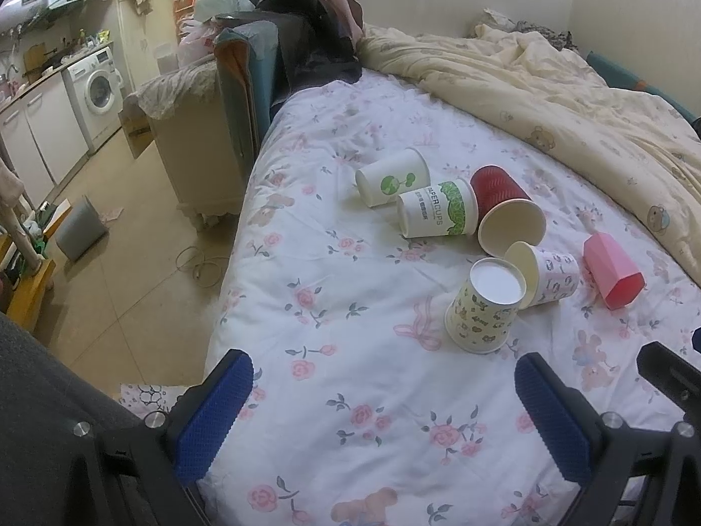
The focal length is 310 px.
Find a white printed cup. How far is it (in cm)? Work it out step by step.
Pixel: (446, 208)
Edges: (397, 210), (477, 205)
Apparent size = sqrt((477 - 397)**2 + (210 - 205)**2) = 80 px
Physical size ~ 9.2 cm
Distance from the camera = focal length * physical size / apparent size = 310 * 9.2 / 80 = 35.6 cm
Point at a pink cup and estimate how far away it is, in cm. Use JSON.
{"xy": [619, 281], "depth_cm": 29.7}
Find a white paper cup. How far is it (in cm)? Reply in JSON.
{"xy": [480, 318], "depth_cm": 25.8}
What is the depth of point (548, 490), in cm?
17.9
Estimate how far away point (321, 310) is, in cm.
30.5
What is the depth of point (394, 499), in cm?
18.6
